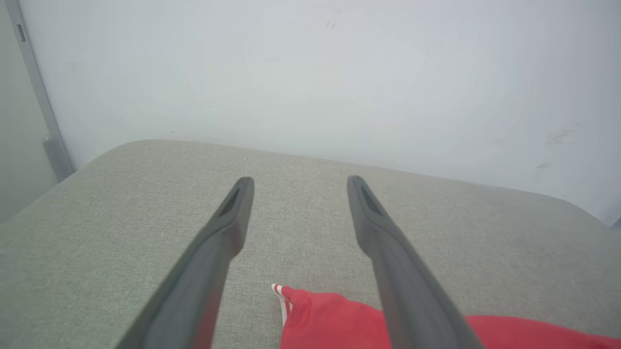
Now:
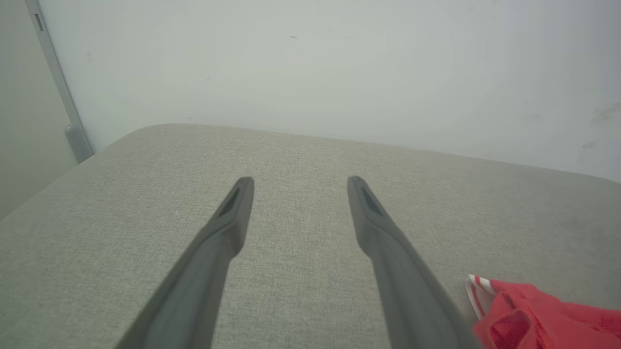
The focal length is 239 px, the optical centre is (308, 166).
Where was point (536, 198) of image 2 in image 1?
[489, 219]
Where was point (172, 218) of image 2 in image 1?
[158, 240]
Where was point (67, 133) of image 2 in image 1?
[45, 143]
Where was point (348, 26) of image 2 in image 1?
[327, 54]
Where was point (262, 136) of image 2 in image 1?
[244, 155]
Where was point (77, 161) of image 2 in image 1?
[54, 171]
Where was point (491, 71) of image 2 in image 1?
[456, 99]
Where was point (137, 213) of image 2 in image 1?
[123, 235]
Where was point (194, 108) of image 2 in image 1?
[177, 122]
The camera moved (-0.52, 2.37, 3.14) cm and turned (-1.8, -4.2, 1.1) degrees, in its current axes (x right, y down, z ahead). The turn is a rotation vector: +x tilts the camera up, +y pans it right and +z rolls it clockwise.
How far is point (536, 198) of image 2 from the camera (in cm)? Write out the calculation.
Match in image 1: (489, 219)
Lens distortion: too large to triangulate
Estimated depth ≈ 35.5 cm
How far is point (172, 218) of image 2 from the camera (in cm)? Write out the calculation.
Match in image 1: (158, 240)
Lens distortion: small
Without the rotation = (158, 240) rotated by (1.8, 4.2, -1.1) degrees = (184, 232)
Parallax in y = 232 − 218 = 14 px
Pixels from centre = 232 − 166 = 66 px
Depth = (focal length × move down − pixels from centre × move ahead) ÷ parallax = (239 × 2.37 − 66 × 3.14) ÷ 14 = (566.43 − 207.24) ÷ 14 = 359.19 ÷ 14 = 25.7 cm
